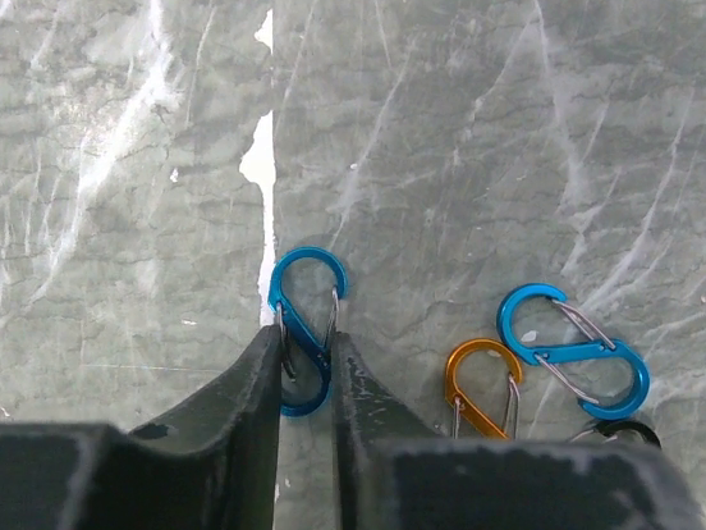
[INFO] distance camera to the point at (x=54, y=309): 5.9 inches.
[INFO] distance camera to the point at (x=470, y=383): 6.1 inches.
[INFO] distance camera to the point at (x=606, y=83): 5.9 inches.
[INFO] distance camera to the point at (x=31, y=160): 5.9 inches.
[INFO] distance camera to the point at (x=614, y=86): 5.9 inches.
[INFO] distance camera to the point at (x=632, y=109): 6.0 inches.
